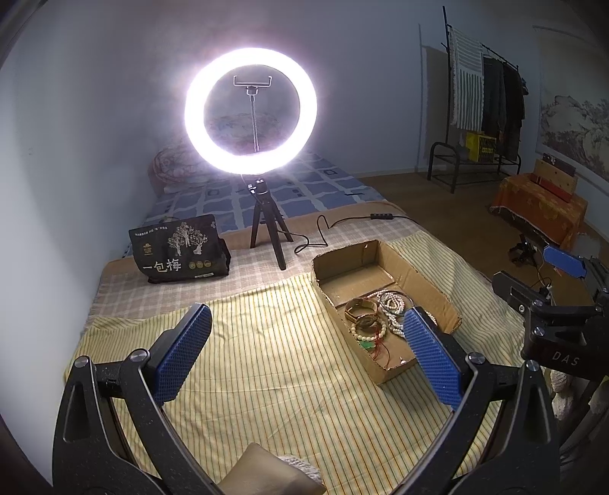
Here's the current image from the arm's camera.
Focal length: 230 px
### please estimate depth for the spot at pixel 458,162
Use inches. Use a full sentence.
From where the picture was taken, the spot at pixel 458,162 is about 60.3 in away.

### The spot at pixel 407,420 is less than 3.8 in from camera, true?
no

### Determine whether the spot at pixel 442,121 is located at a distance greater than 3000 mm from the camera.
no

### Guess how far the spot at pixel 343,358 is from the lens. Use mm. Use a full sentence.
Relative to the camera, the spot at pixel 343,358 sits at a depth of 337 mm.

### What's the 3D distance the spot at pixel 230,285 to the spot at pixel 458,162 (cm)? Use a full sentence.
The vector from the spot at pixel 230,285 to the spot at pixel 458,162 has a length of 189.1 cm.

